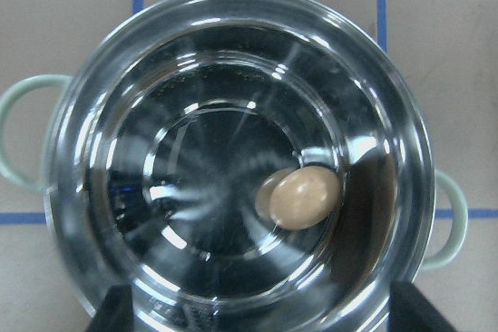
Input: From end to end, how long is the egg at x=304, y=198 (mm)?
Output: 60 mm
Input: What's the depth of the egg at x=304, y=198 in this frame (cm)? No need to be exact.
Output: 31 cm
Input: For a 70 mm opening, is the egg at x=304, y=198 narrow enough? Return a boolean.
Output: True
